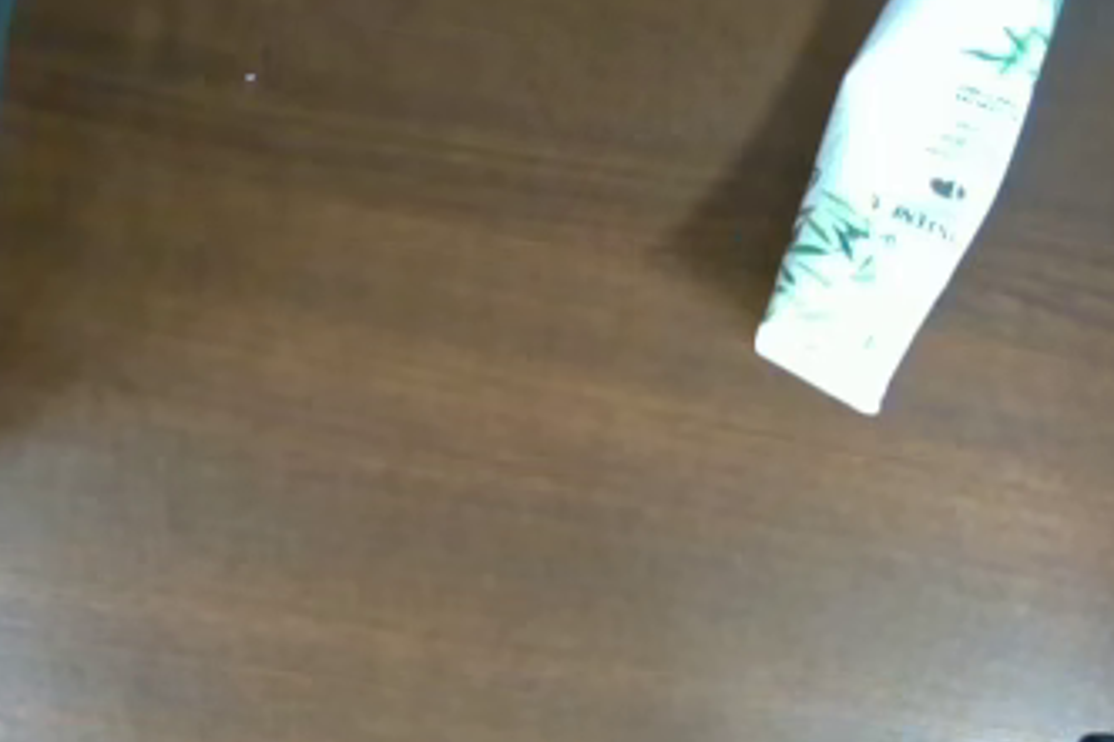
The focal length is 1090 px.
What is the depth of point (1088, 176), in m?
0.425
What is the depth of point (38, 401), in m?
0.412
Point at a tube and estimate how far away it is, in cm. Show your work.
Pixel: (924, 125)
Edges: (850, 71), (1018, 131)
Span in the image = √((1018 − 850)² + (131 − 71)²) = 178 px
Physical span ≈ 6.3 cm
Distance = focal length × physical span ÷ span in the image = 1090 × 6.3 ÷ 178 = 38.6 cm
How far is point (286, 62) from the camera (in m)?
0.410
